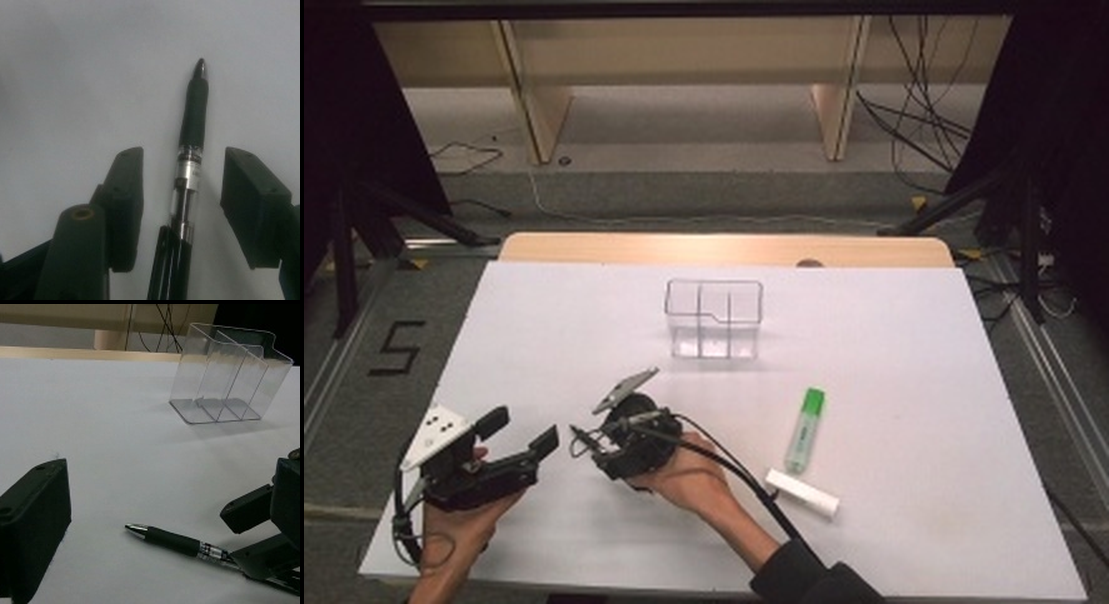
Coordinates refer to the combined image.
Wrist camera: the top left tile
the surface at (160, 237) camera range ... 12 cm.
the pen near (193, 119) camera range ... 13 cm.
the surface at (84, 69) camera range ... 17 cm.
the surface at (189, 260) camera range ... 11 cm.
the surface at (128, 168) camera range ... 9 cm.
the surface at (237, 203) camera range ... 9 cm.
